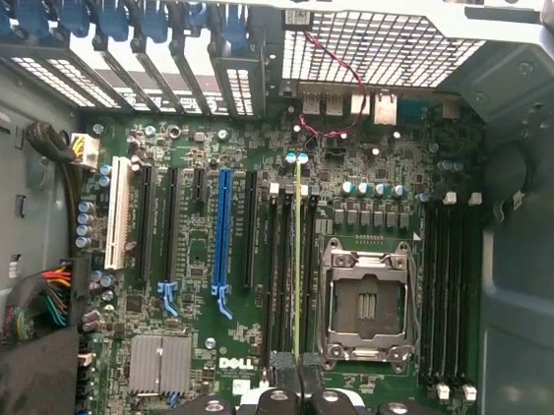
Prompt: Estimate depth: pixel (505,242). No need to be exact. Say it as you would aloud.
Response: Twenty-eight centimetres.

Prompt: What's the camera depth reading for the motherboard located at (201,262)? No need to be exact. Say it as you would aloud.
Response: Thirty-one centimetres.

Prompt: Tell me how far it is between pixel (356,390) and the motherboard located at (201,262). No need to be exact. Say it as you would aloud.
Response: Sixteen centimetres.

Prompt: For pixel (207,199) and pixel (57,48), which is farther from the camera?
Response: Pixel (207,199).

Prompt: How far from the camera would you say pixel (458,331) is? No need to be exact. Say it as you would aloud.
Response: Thirty centimetres.

